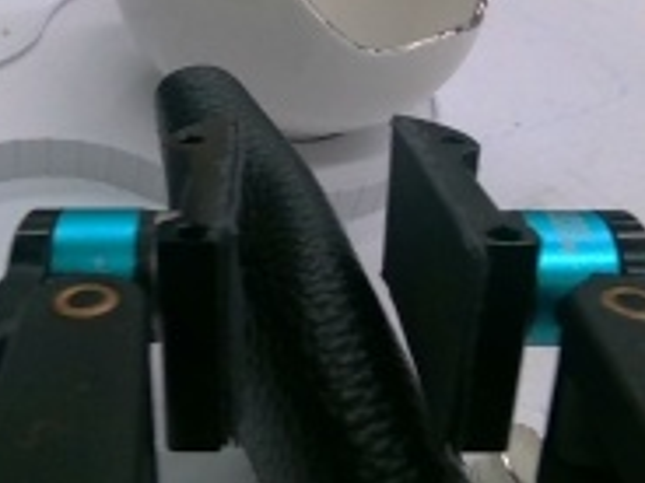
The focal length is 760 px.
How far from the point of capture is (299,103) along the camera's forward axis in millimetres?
239

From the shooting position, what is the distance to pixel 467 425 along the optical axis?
0.287 ft

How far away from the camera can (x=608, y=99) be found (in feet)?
1.329

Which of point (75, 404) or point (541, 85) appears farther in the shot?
point (541, 85)

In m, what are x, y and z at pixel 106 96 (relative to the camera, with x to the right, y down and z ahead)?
(-0.079, -0.053, 0.268)

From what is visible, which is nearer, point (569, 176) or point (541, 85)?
point (569, 176)

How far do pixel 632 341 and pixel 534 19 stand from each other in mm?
427

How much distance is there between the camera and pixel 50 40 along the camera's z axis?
288 mm

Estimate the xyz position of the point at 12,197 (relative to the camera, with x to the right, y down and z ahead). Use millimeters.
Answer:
(-101, -14, 238)

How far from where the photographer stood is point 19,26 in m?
0.310

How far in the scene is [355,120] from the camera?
0.834 ft

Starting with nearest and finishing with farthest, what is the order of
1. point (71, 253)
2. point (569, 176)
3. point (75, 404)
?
point (75, 404)
point (71, 253)
point (569, 176)

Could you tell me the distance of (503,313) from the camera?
8.3cm

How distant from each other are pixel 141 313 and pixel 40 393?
0.014m

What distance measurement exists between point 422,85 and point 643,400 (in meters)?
0.198

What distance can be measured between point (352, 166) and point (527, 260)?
19.9cm

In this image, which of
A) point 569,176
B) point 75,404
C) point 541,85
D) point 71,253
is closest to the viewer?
point 75,404

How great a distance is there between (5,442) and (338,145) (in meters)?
0.237

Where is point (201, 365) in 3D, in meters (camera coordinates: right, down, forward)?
(-0.013, 0.013, 0.081)

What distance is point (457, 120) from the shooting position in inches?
13.70

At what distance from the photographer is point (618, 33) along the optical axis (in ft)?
1.573

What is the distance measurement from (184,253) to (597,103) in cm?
36.5
